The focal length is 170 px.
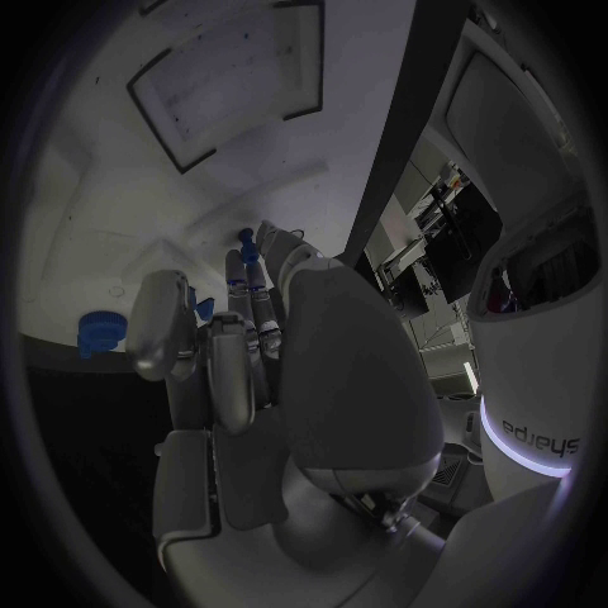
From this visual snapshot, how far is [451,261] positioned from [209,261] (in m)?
1.17

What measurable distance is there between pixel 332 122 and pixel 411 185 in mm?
988

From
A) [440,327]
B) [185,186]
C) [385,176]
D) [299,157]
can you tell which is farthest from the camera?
[440,327]

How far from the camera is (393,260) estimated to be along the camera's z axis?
1.46 m

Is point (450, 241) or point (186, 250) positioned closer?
point (186, 250)

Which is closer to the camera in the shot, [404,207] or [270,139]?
[270,139]

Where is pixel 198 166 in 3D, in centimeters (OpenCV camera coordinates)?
(-5.5, -5.9, 7.1)

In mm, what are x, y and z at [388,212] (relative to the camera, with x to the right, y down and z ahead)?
(749, -616, 1252)

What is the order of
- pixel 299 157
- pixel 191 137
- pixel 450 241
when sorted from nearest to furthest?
pixel 191 137 < pixel 299 157 < pixel 450 241

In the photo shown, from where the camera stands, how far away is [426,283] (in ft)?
8.86

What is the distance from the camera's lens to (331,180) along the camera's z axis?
126mm

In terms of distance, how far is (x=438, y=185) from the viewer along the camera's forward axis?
2.041ft

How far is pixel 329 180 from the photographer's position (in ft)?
0.40

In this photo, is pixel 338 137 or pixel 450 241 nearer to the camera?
pixel 338 137

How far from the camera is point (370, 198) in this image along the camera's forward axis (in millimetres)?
175

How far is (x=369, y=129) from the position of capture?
0.307ft

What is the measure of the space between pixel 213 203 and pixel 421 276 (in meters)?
3.57

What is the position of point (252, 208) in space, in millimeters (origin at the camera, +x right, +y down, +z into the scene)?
(-33, -53, 110)

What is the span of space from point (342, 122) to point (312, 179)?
0.127 ft

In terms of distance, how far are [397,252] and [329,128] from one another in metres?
1.50

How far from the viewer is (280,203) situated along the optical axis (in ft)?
0.38

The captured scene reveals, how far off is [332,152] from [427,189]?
91.5 cm

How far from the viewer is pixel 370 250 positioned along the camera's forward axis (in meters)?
1.44
